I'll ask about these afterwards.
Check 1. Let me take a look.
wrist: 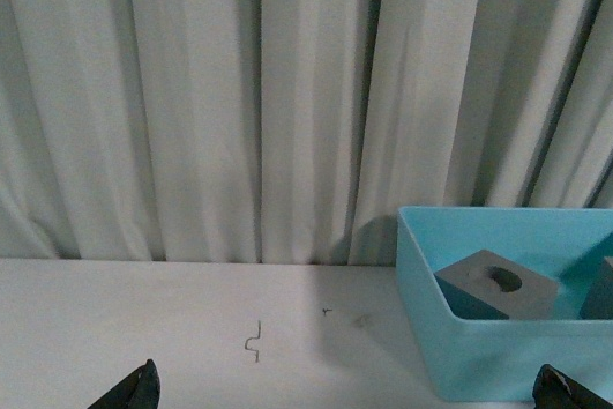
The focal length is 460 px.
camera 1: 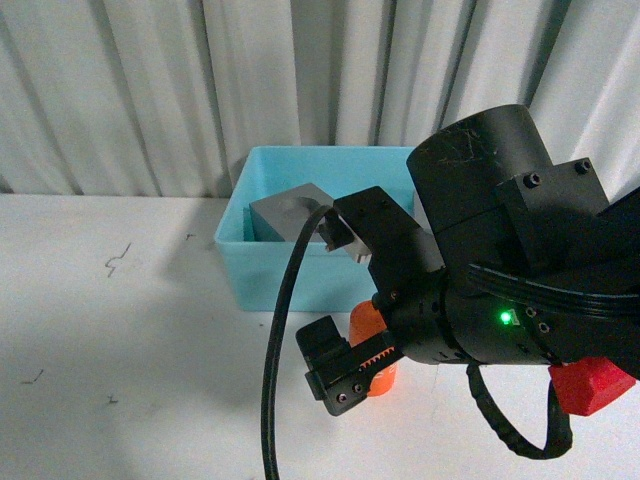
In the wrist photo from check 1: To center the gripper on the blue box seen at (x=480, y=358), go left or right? Right.
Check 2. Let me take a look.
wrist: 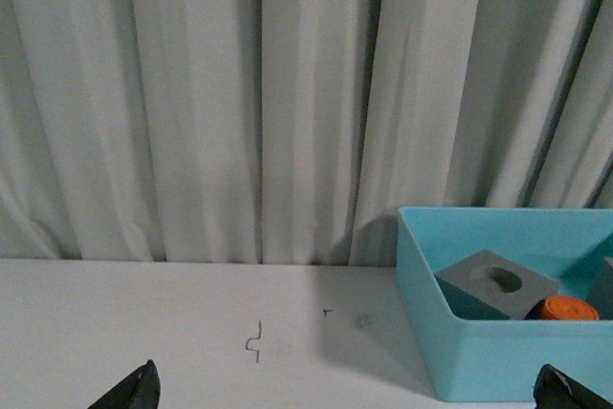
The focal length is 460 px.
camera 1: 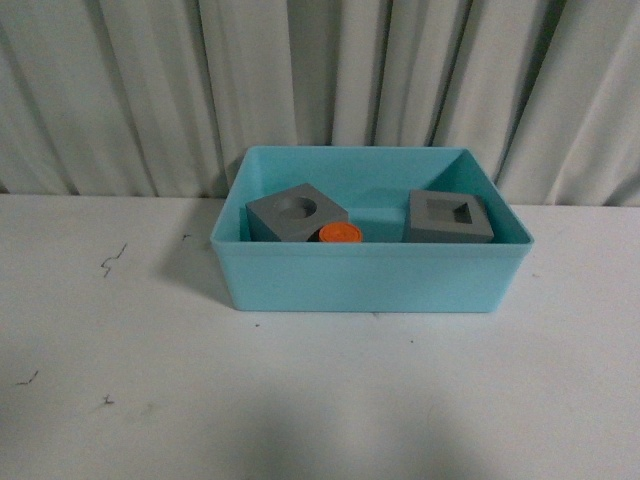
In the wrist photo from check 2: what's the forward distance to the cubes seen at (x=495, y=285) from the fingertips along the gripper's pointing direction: 31.7 cm.
